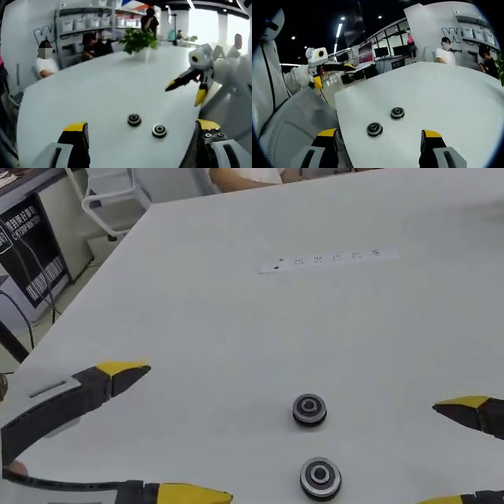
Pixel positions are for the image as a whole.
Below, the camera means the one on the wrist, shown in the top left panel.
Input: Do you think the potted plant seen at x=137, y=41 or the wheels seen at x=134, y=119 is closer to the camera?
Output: The wheels is in front.
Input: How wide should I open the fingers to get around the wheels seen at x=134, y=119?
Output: My estimate is 4.1 centimetres.
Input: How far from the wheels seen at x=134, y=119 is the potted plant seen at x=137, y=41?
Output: About 69.6 centimetres apart.
